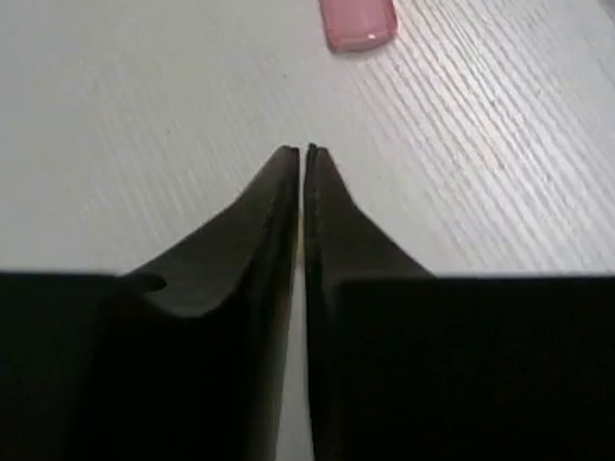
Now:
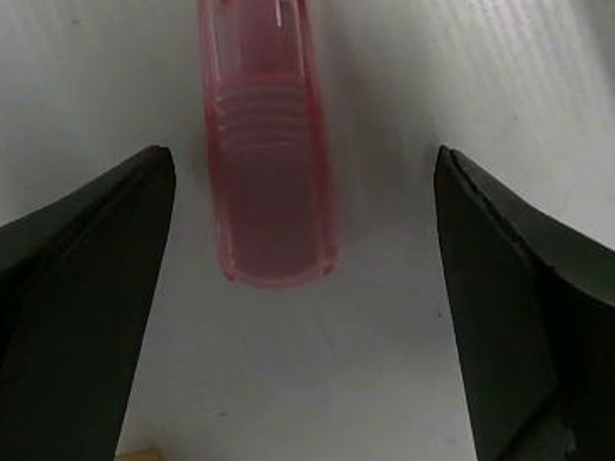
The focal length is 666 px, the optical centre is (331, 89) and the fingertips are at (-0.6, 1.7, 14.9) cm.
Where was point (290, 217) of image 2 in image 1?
out of view
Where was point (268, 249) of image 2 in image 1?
[353, 16]
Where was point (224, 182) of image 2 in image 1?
out of view
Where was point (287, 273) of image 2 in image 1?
[367, 34]
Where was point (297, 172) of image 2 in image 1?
out of view
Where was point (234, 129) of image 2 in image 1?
out of view
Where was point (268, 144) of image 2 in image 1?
out of view
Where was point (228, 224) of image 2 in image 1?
[329, 6]
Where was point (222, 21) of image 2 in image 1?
out of view
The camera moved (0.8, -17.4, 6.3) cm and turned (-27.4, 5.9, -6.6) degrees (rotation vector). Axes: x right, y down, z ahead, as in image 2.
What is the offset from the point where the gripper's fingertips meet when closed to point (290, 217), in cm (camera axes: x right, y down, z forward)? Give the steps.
Same point in image 1: out of view, so can't triangulate
Estimated depth ~ 14.5 cm
Right of the camera = (x - centre x) * depth / focal length = (290 - 331) * 14.5 / 666 = -0.9 cm
Down from the camera = (y - centre y) * depth / focal length = (217 - 89) * 14.5 / 666 = 2.8 cm
Offset = (right, down, depth) - fingertips = (-0.9, 2.8, 14.5) - (-0.6, 1.7, 14.9) = (-0.3, 1.1, -0.4) cm
Would the fingertips close on that exact spot? yes
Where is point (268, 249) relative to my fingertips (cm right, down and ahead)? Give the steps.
Same point in image 1: (353, 16)
Lens distortion: small
With the camera's turn undone = (353, 16) rotated by (27.4, -5.9, 6.6) degrees = (312, -355)
Shift in y = -355 - 249 = -604 px
Pixels from centre = -355 - 89 = -444 px
Depth = (focal length * move down - pixels from centre * move ahead) / shift = (666 * (-17.4) - (-444) * 6.3) / (-604) = (-11588.4 - (-2797.2)) / (-604) = -8791.2 / (-604) = 14.6 cm
Right of the camera = (x - centre x) * depth / focal length = (268 - 331) * 14.6 / 666 = -1.4 cm
Down from the camera = (y - centre y) * depth / focal length = (249 - 89) * 14.6 / 666 = 3.5 cm
Offset = (right, down, depth) - fingertips = (-1.4, 3.5, 14.6) - (-0.6, 1.7, 14.9) = (-0.8, 1.8, -0.3) cm
Would the fingertips close on that exact spot? yes
